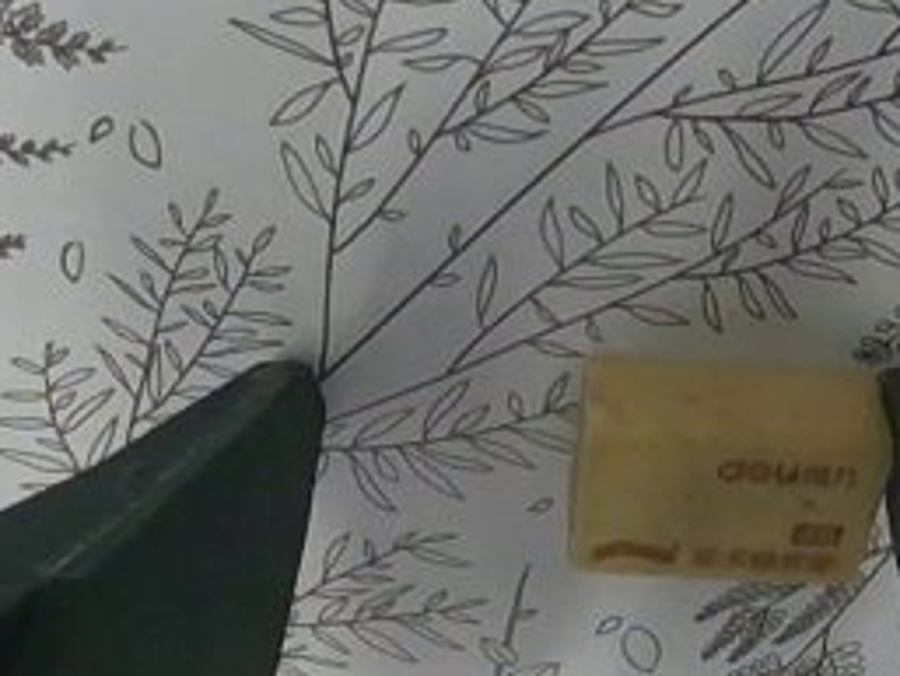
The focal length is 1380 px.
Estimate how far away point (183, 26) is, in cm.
12.7
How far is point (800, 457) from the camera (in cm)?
14.2
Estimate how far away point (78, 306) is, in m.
0.144
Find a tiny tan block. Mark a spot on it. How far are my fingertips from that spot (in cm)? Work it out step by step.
Where the fingertips would meet: pixel (593, 392), depth ≈ 14.9 cm
Tiny tan block: pixel (740, 474), depth ≈ 14.3 cm
Ahead = object depth − fingertip depth = 14.3 − 14.9 = -0.6 cm
Right of the fingertips ≈ 1.5 cm
Down from the fingertips ≈ 0.8 cm
Total distance = √(ahead² + right² + down²) = √((-0.6)² + 1.5² + 0.8²) = 1.8 cm
